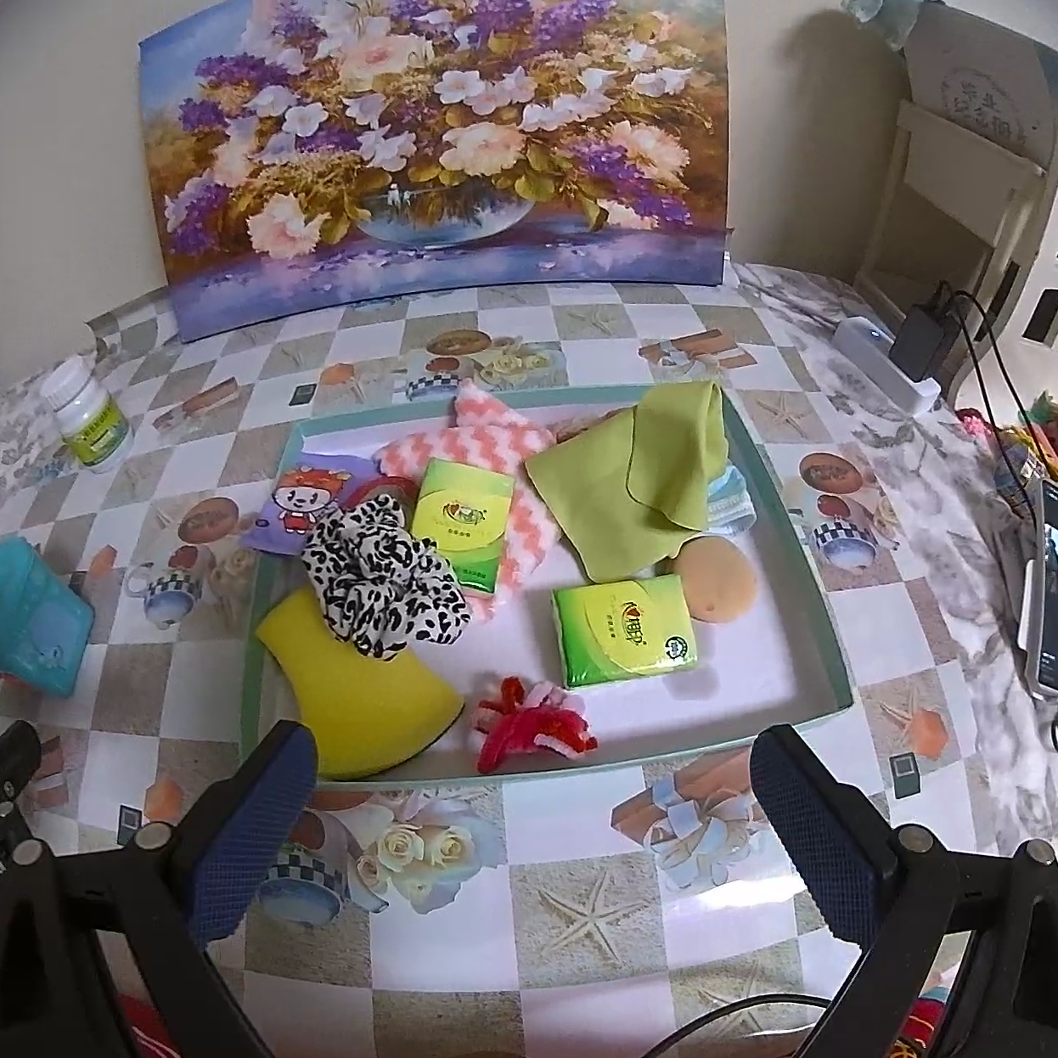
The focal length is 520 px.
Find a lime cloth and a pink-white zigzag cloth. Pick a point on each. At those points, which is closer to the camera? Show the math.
Lime cloth: pixel (626, 489), depth ~ 25.9 cm
Pink-white zigzag cloth: pixel (493, 439), depth ~ 29.3 cm
Comparison: 25.9 < 29.3
Closer: lime cloth
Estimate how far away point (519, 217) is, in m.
0.41
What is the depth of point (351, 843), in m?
0.21
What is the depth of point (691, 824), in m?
0.21
